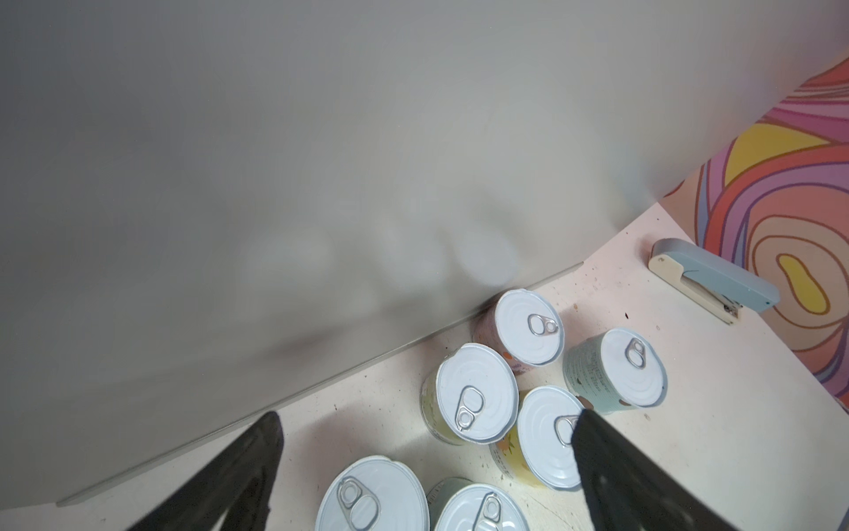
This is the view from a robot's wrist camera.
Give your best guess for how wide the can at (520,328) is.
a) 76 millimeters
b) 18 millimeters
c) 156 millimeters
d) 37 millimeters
a
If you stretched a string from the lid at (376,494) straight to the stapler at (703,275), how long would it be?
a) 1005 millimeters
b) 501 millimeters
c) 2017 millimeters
b
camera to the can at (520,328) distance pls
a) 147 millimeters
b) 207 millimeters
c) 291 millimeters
c
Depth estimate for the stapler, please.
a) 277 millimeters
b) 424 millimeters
b
